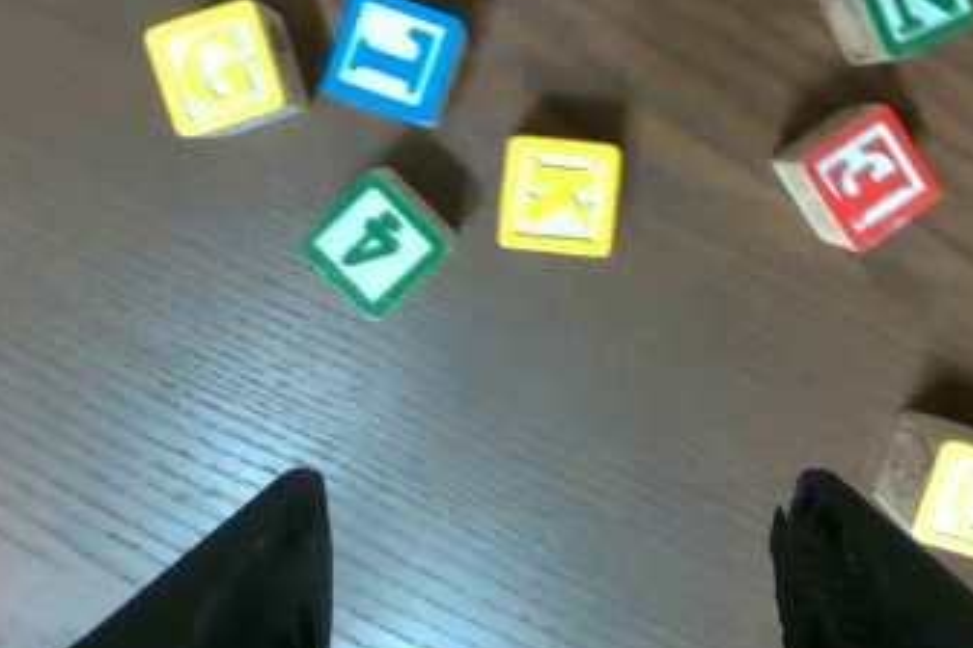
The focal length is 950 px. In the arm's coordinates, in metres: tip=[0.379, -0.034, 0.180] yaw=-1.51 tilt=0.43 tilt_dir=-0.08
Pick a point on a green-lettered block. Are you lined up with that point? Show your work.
Green-lettered block: pixel (377, 247)
Spot straight below the gripper: (507, 287)
Gap right in the picture ≈ -0.034 m
Gap up in the picture ≈ 0.014 m
Picture right, in the arm's axes = (cos(yaw), sin(yaw)) = (cos(-1.51), sin(-1.51)) = (0.061, -0.998)
Picture up, in the arm's axes = (-sin(yaw), cos(yaw)) = (0.998, 0.061)
Move = gap right · picture right + gap up · picture up = -0.034 · (0.061, -0.998) + 0.014 · (0.998, 0.061) = (0.012, 0.035) m
Goal = tip + move = (0.379, -0.034) + (0.012, 0.035) = (0.391, 0.001) m
Distance to move = √(0.012² + 0.035²) = 0.037 m
Lined up (within 0.02 m)? 0.037 ≥ 0.02, so no
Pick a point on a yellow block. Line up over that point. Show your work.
Yellow block: pixel (557, 218)
Spot straight below the gripper: (507, 287)
Gap right in the picture ≈ 0.013 m
Gap up in the picture ≈ 0.022 m
Picture right, in the arm's axes = (cos(yaw), sin(yaw)) = (cos(-1.51), sin(-1.51)) = (0.061, -0.998)
Picture up, in the arm's axes = (-sin(yaw), cos(yaw)) = (0.998, 0.061)
Move = gap right · picture right + gap up · picture up = 0.013 · (0.061, -0.998) + 0.022 · (0.998, 0.061) = (0.023, -0.012) m
Goal = tip + move = (0.379, -0.034) + (0.023, -0.012) = (0.402, -0.046) m
Distance to move = √(0.023² + (-0.012)²) = 0.026 m
Lined up before moving (within 0.02 m)? 0.026 ≥ 0.02, so no
